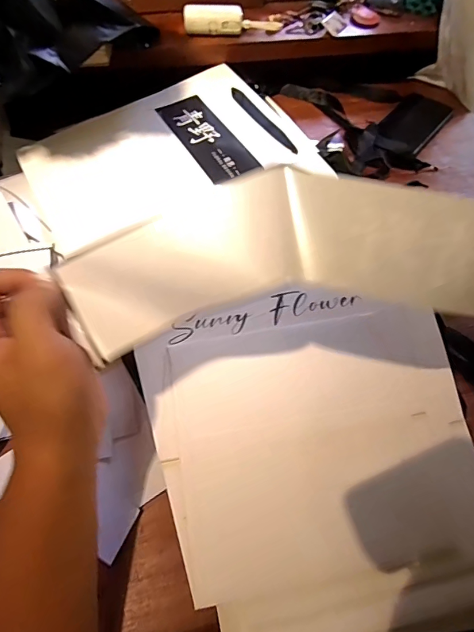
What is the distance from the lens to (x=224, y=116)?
1.933 feet

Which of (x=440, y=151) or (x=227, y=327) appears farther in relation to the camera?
(x=440, y=151)

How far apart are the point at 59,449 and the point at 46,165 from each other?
1.313 ft

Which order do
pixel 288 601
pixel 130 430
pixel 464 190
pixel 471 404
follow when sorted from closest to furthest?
pixel 288 601 → pixel 130 430 → pixel 471 404 → pixel 464 190

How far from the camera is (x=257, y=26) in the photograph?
0.627 meters

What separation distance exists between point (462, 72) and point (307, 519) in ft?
2.405

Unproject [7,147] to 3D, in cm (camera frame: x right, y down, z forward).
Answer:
(-32.6, -23.9, 59.0)

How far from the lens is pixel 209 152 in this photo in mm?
552

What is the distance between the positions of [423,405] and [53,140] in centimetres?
54.7

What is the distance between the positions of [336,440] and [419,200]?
0.202 metres

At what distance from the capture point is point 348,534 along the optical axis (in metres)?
0.327

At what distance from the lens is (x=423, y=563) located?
32.3 centimetres

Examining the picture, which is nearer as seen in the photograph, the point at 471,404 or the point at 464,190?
the point at 471,404

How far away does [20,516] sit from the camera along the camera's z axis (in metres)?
0.262

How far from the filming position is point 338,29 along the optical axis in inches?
26.21

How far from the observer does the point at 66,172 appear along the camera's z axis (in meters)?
0.525

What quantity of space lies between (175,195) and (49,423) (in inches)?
13.68

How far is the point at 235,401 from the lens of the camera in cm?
36.1

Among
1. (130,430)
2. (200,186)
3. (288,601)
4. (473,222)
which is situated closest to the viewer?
(473,222)

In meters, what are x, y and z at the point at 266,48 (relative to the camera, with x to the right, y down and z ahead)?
(0.048, -0.428, 0.659)

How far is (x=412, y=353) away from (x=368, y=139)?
14.76 inches

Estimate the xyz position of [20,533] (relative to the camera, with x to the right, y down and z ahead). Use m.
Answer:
(-0.133, 0.133, 0.264)

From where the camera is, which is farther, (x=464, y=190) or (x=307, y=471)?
(x=464, y=190)
